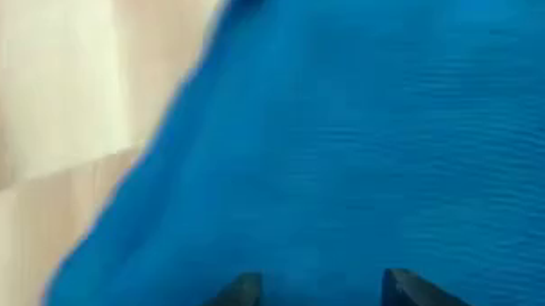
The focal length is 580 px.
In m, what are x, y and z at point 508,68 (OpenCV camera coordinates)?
(0.052, -0.018, 0.131)

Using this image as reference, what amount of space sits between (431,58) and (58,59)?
11.1 cm

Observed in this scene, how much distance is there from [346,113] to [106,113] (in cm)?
6.9

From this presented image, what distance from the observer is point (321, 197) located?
0.12m

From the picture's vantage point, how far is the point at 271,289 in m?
0.11

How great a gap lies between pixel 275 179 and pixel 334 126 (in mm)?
19

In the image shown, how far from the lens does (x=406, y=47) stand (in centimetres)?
14.1

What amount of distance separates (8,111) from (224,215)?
8.6 cm

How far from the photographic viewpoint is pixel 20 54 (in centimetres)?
18.5

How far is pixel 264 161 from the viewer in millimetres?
131

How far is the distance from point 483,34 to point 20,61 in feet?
0.45

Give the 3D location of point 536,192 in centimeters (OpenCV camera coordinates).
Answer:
(5.2, 0.8, 11.4)

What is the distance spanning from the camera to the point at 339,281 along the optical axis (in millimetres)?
113

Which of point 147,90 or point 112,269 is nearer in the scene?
point 112,269

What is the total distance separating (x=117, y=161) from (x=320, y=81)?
5.7 centimetres

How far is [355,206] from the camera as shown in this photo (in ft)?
0.40

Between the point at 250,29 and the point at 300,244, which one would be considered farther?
the point at 250,29

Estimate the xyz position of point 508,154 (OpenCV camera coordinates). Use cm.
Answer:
(4.8, 0.1, 12.0)

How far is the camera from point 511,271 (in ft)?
0.35

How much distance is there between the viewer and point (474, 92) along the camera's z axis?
0.13 metres
